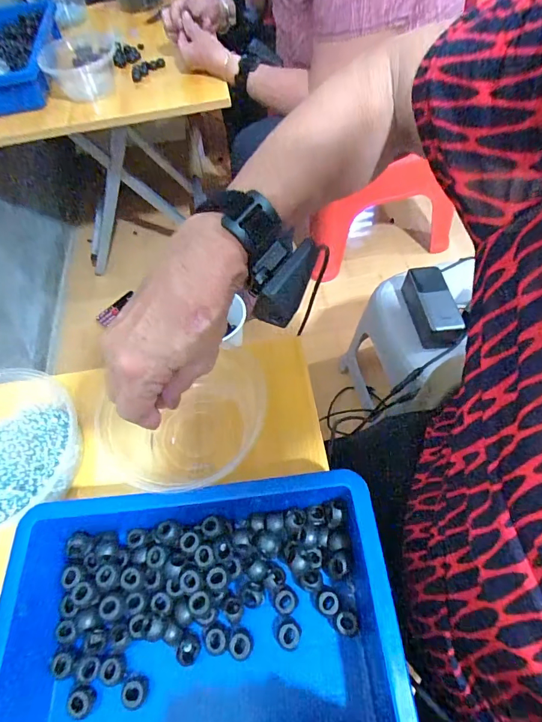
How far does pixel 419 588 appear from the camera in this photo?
0.320 meters

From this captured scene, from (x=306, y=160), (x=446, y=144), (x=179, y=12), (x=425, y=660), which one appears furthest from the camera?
(x=179, y=12)

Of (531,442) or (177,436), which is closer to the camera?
(531,442)

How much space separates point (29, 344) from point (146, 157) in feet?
2.244

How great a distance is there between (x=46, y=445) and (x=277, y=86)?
717 millimetres

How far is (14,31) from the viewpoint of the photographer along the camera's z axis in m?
0.875

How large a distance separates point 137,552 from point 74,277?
1.221 meters

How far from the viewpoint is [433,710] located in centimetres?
30.1

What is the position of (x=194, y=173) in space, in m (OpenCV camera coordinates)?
(-0.270, -0.667, 1.414)

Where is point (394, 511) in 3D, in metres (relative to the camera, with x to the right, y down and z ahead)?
(0.120, 0.147, 0.388)

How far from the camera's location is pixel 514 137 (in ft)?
0.689

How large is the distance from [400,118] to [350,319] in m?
0.766

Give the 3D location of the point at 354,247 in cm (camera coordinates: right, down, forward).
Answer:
(25.0, -33.7, 118.5)

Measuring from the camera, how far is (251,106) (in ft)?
2.429

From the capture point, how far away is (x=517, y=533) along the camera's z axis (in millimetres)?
213

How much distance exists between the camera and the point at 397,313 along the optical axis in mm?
714

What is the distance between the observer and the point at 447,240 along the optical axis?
45.43 inches

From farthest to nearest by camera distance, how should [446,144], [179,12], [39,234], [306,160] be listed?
[39,234], [179,12], [306,160], [446,144]

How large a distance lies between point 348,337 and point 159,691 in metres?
0.842

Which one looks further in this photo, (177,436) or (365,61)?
(177,436)

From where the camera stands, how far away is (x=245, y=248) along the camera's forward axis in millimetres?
273

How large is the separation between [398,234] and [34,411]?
1121mm

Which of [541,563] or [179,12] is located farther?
[179,12]
